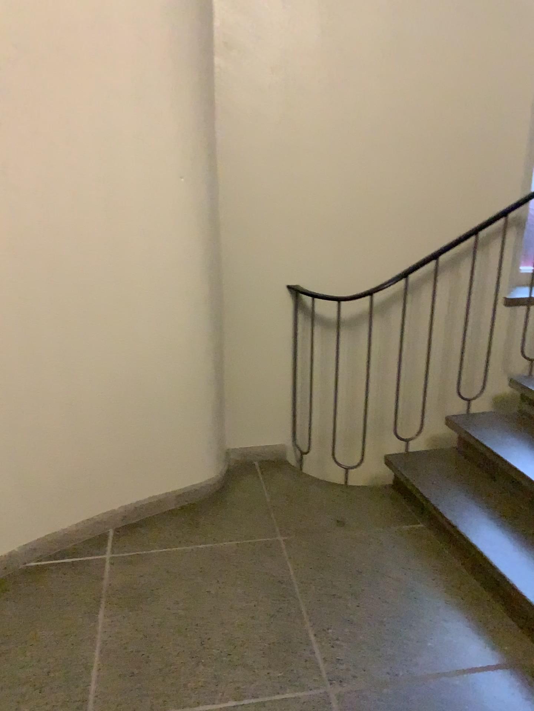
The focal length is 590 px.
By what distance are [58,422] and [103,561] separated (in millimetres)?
553

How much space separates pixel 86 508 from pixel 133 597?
0.49m

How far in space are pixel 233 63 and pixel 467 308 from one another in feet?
5.31

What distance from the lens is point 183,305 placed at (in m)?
2.39

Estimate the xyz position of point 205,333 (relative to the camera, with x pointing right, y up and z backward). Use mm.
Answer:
(-256, 61, -2504)

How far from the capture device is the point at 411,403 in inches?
122

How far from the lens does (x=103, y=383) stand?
2293 mm

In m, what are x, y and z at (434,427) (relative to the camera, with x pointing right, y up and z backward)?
(0.91, -0.43, -3.19)

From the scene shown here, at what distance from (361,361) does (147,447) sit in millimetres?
1150

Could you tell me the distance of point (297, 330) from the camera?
2.85m

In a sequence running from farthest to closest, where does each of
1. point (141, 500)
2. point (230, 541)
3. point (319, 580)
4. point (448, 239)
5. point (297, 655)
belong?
point (448, 239)
point (141, 500)
point (230, 541)
point (319, 580)
point (297, 655)

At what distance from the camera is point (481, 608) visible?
6.64 ft

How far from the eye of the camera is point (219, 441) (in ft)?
9.47

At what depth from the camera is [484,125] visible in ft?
8.93

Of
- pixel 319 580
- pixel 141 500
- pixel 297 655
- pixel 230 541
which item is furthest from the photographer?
pixel 141 500

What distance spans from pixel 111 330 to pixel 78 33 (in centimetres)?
102

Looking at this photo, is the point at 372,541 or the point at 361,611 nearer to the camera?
the point at 361,611

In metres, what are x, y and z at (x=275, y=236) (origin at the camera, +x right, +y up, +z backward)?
(0.04, 0.51, -2.70)

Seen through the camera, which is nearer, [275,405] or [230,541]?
[230,541]

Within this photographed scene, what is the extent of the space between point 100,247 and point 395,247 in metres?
1.41

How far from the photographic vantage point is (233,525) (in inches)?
97.0

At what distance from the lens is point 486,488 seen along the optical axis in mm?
2449

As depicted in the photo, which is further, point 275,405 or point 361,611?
point 275,405
